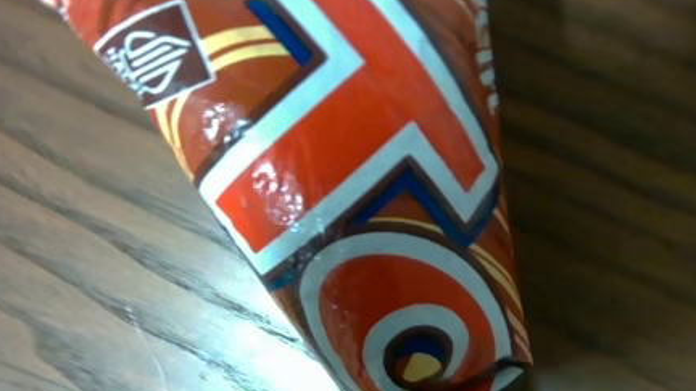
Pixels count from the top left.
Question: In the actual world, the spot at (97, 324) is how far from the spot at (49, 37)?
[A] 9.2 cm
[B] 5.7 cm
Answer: B

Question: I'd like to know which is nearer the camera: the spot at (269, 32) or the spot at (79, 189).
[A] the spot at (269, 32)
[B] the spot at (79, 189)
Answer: A

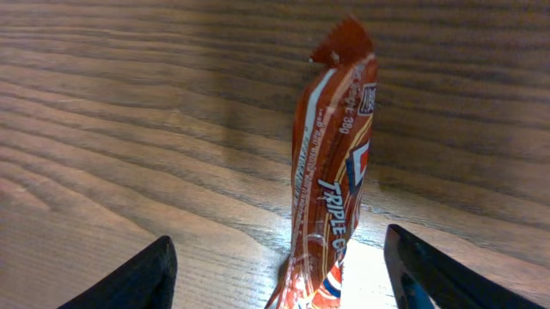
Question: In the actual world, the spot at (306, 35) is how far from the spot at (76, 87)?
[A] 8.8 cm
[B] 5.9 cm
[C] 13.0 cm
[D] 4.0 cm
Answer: C

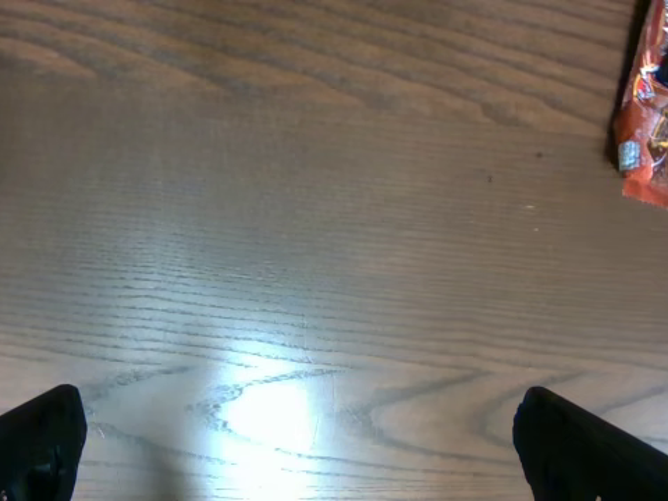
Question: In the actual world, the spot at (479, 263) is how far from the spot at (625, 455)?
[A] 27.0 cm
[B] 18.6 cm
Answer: A

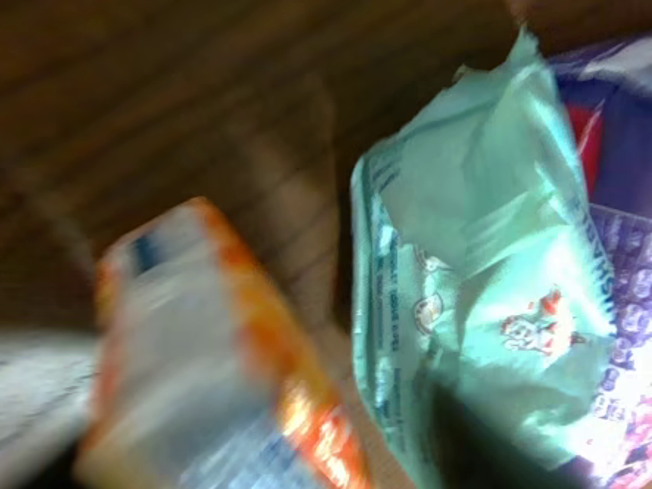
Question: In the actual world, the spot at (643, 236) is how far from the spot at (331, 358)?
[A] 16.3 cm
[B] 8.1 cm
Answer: B

